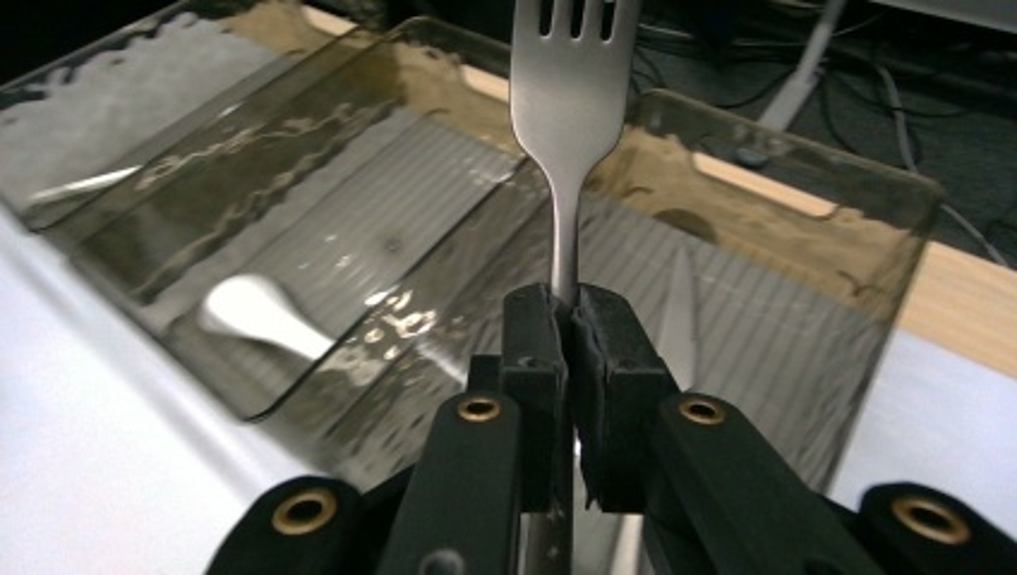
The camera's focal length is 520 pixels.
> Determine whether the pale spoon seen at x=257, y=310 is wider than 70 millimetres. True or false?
false
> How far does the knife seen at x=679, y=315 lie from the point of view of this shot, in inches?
about 11.5 inches
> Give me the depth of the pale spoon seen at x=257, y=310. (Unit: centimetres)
about 30.0 centimetres
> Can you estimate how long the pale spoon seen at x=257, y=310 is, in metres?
about 0.067 metres
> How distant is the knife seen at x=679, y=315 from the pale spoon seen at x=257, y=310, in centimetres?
about 24.1 centimetres
